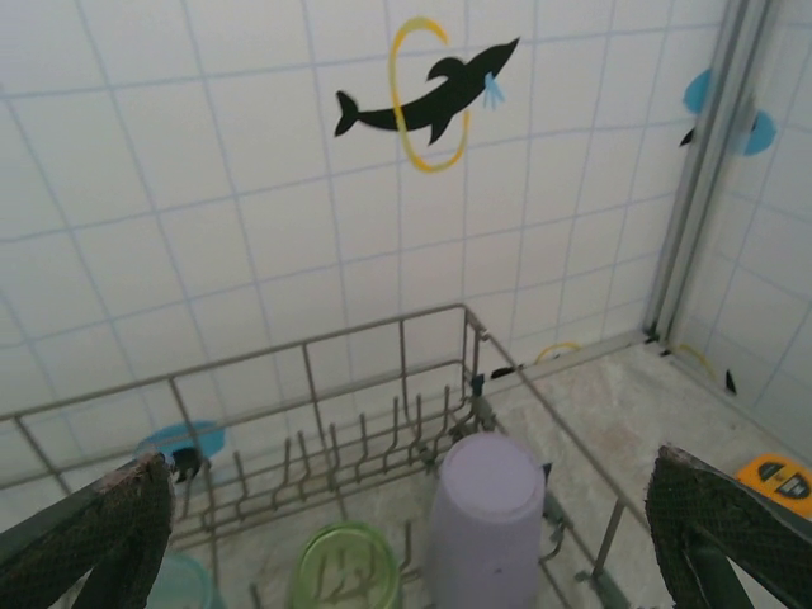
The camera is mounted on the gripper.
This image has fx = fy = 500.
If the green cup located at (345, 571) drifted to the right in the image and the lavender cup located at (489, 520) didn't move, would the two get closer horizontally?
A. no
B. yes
B
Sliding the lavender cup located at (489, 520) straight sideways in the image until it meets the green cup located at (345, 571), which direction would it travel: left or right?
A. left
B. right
A
